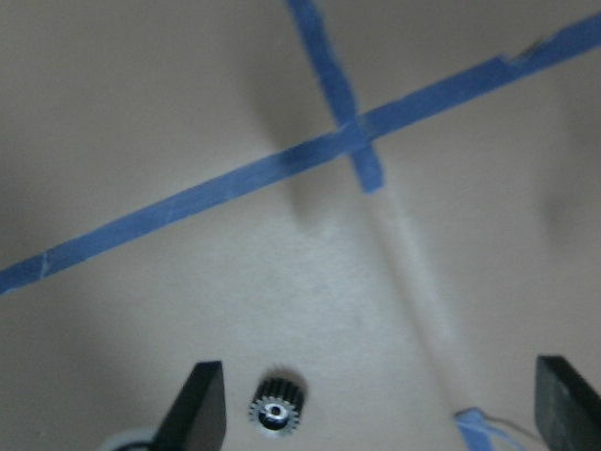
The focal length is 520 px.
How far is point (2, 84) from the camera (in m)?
0.193
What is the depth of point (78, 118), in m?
0.194
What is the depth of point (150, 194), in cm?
20.0
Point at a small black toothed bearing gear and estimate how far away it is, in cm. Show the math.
Position in the image: (277, 401)
Endpoints: (250, 407), (302, 407)
Size in pixels = 302 - 250 = 52 px
Real size ≈ 2.3 cm
Distance = focal length * real size / size in pixels = 520 * 2.3 / 52 = 23.0 cm
